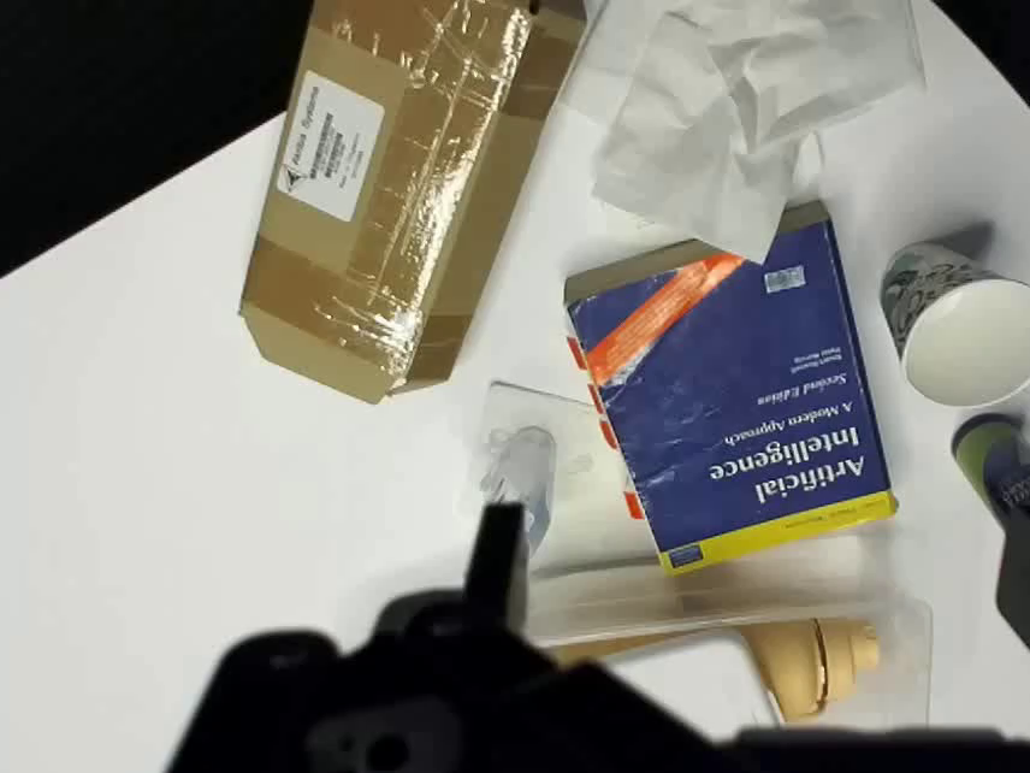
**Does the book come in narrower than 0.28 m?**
Yes.

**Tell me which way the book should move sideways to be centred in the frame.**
Left.

